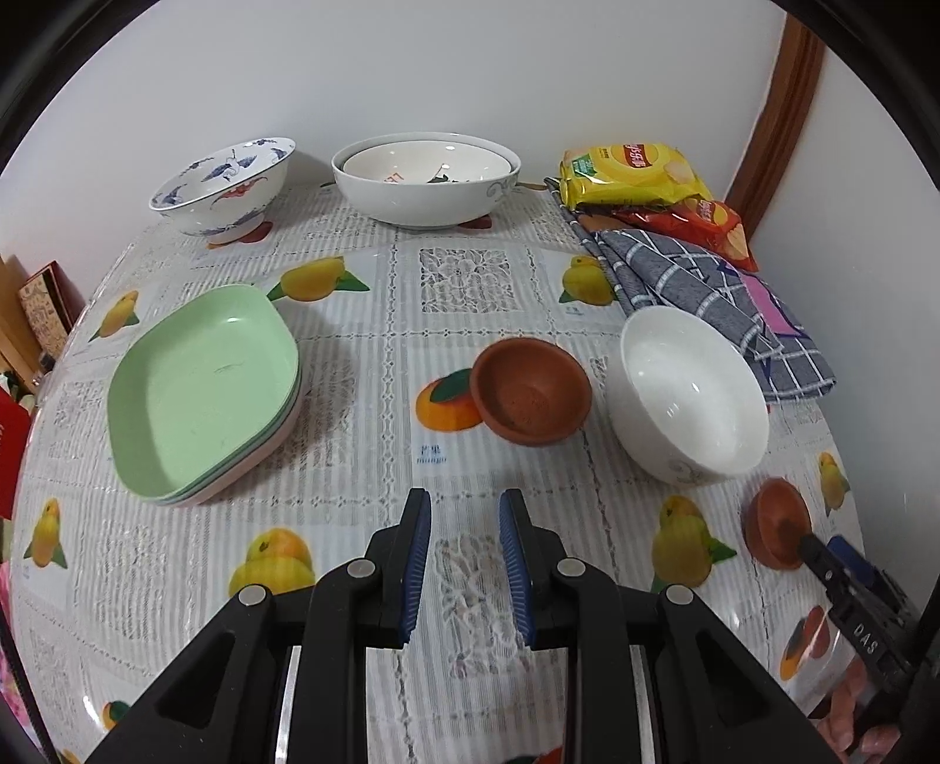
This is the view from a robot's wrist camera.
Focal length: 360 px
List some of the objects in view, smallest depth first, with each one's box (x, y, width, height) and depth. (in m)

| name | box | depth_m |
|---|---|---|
| green square plate | [108, 284, 191, 216] | 0.201 |
| brown clay bowl | [470, 337, 122, 109] | 0.226 |
| white bowl | [605, 306, 164, 180] | 0.234 |
| white bowl | [149, 138, 147, 106] | 0.237 |
| gray checkered cloth | [545, 178, 290, 224] | 0.261 |
| yellow chip bag | [560, 143, 153, 67] | 0.318 |
| red chip bag | [610, 197, 148, 75] | 0.329 |
| white bowl | [332, 132, 189, 97] | 0.374 |

